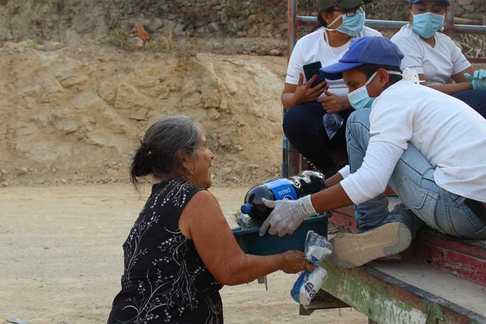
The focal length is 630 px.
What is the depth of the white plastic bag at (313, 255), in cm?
280.3
